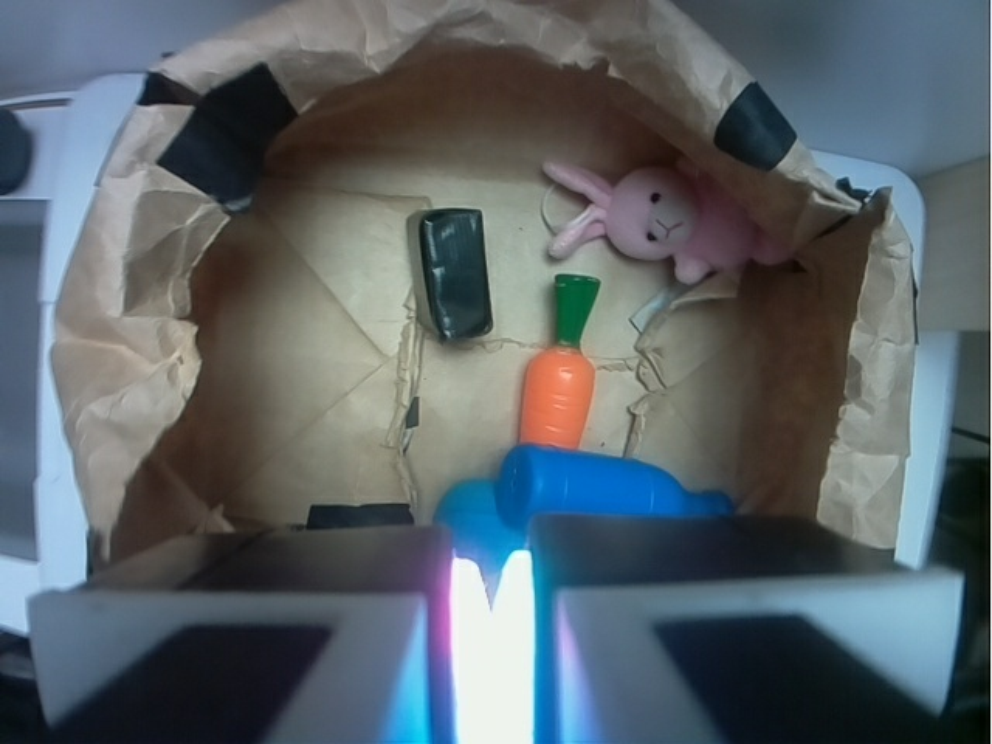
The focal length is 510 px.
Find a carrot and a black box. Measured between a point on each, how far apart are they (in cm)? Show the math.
Carrot: pixel (552, 388), depth ~ 22.3 cm
Black box: pixel (454, 275), depth ~ 20.9 cm
Difference across the image ~ 6.3 cm
Depth difference = 22.3 - 20.9 = 1.4 cm
Distance = sqrt(difference across the image**2 + depth difference**2) = sqrt(6.3**2 + 1.4**2) = 6.5 cm
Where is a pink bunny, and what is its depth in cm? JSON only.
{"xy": [661, 216], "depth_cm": 21.3}
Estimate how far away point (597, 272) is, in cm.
24.1
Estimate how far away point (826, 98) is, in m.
0.19
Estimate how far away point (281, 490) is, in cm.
23.3
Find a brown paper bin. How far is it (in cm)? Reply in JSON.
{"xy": [124, 281], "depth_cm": 12.2}
